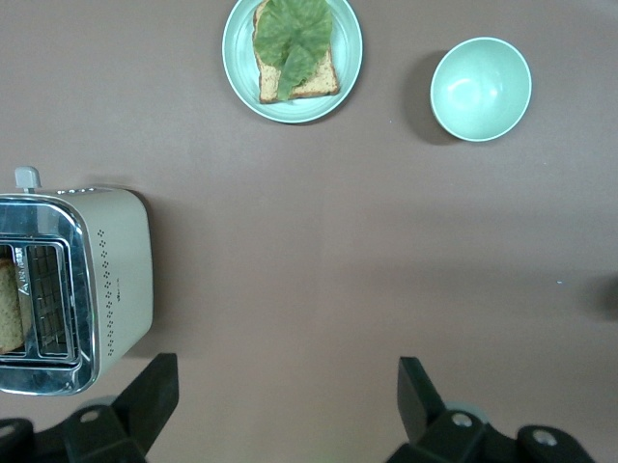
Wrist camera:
Edge to edge, the pale green bowl near 481,82 spans 0.131 m.
